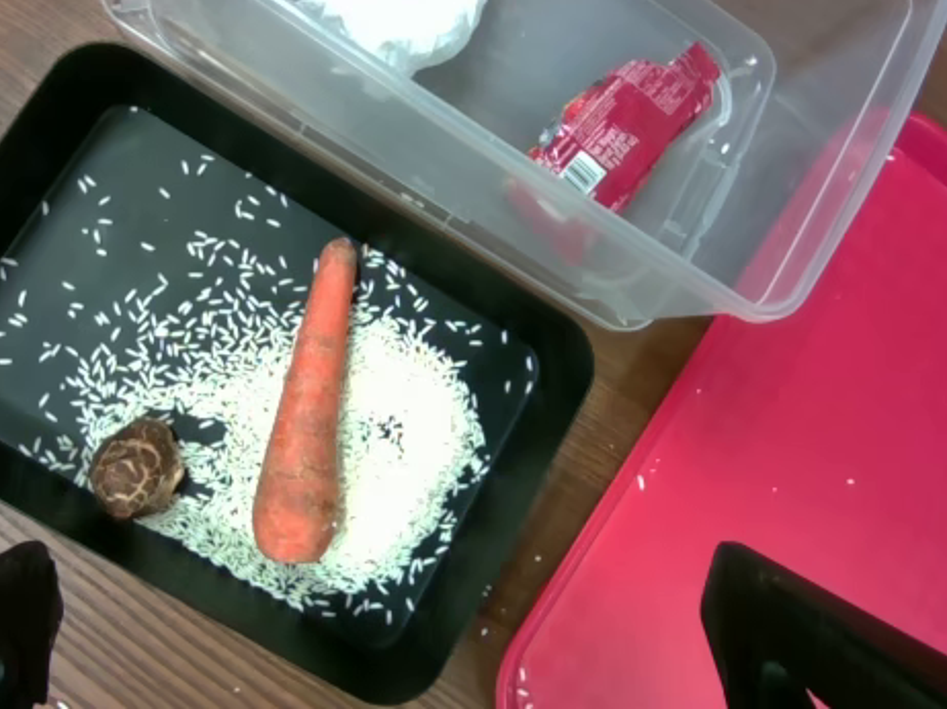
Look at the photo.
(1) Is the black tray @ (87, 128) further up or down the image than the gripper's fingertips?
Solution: Up
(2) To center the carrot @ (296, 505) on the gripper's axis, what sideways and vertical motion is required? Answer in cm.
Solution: Left 3.7 cm; down 11.0 cm
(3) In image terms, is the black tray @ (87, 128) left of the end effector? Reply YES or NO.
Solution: YES
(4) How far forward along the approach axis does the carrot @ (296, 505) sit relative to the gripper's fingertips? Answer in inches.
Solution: 5.8 in
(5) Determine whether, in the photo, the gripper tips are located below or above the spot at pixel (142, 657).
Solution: Above
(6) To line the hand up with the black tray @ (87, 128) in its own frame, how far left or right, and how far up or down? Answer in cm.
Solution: Left 14.0 cm; up 2.6 cm
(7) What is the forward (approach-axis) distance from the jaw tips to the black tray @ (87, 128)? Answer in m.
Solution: 0.252 m
